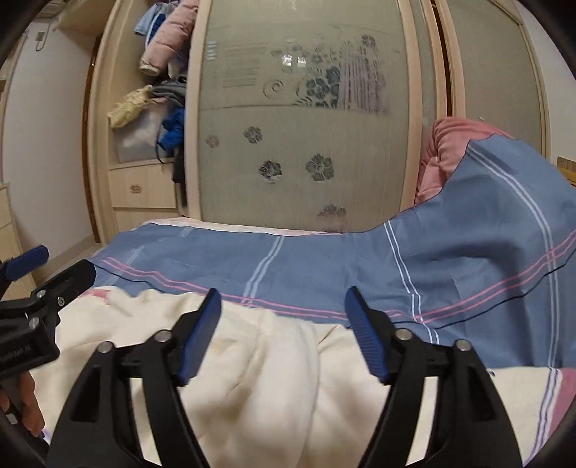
The camera sees the spot at pixel [355, 267] at a depth of 46.2 centimetres.
As the crow flies, the spot at pixel [403, 89] to the spot at pixel [239, 77] is 54.8 centimetres.
distance from the spot at pixel [355, 267] to the spot at pixel [285, 266] is roughly 15.1 centimetres
